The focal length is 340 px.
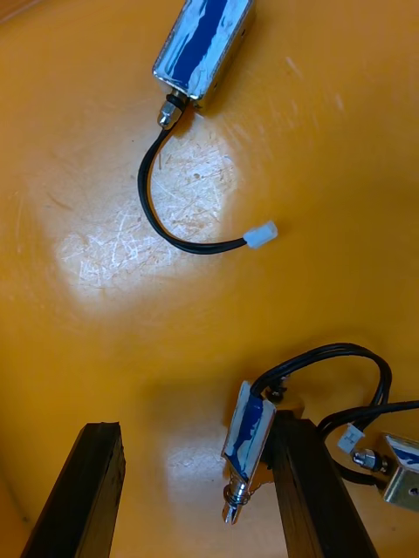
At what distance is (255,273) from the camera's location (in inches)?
4.41

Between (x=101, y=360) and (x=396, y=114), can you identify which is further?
(x=101, y=360)

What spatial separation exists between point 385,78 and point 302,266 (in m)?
0.06

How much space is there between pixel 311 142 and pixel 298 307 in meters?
0.05

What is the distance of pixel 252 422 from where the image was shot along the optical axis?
105 millimetres

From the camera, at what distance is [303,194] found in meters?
0.11

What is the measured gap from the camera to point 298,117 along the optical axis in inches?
4.02

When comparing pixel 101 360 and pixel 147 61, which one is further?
pixel 101 360

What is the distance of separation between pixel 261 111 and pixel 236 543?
6.21 inches

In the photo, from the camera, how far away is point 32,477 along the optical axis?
14.0 centimetres

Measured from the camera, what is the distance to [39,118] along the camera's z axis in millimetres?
113

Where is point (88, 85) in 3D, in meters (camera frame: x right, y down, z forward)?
(-0.036, -0.059, 0.109)

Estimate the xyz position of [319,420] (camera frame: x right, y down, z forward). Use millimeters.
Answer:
(41, 52, 118)

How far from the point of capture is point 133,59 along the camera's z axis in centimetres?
10.6

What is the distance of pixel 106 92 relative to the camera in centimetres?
10.9

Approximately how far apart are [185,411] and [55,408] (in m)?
0.05

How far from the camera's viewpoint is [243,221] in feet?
0.36

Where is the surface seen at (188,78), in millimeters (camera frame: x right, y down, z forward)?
(-3, -51, 91)

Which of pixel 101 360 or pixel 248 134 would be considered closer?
pixel 248 134

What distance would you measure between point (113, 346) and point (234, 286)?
49 mm

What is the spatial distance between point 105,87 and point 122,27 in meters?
0.02
